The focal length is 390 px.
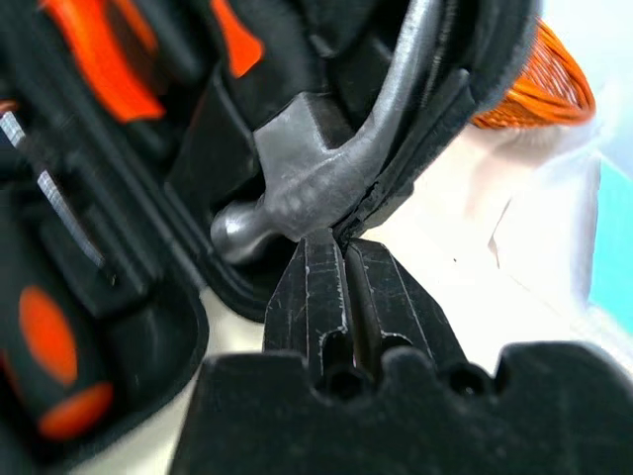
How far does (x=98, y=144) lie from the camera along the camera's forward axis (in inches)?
6.91

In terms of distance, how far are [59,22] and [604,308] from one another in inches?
16.90

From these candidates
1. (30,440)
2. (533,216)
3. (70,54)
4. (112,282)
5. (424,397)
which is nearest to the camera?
(424,397)

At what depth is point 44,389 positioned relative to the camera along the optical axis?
125 mm

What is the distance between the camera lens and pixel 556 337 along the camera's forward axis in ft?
0.933

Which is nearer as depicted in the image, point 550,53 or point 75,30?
point 75,30

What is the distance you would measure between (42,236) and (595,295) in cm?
40.0

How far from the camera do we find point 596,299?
33.3cm

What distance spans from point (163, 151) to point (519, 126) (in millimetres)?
305

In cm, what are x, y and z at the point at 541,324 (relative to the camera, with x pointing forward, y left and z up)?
(28.7, -17.0, -6.5)

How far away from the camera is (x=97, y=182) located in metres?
0.168

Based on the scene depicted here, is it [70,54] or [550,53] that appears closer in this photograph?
[70,54]

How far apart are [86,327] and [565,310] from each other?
0.328 meters

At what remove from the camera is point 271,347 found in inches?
2.60

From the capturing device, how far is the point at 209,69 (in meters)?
0.150

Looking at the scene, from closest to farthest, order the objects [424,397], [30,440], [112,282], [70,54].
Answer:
[424,397], [30,440], [112,282], [70,54]

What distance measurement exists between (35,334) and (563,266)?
37.5 centimetres

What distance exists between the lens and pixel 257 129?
14.4cm

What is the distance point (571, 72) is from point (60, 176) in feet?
1.392

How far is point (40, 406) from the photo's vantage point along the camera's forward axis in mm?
122

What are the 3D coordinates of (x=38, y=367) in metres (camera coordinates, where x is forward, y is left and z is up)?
(0.127, 0.089, -0.043)

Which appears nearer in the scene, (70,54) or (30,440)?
(30,440)

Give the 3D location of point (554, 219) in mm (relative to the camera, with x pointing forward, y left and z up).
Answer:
(377, -236, 17)
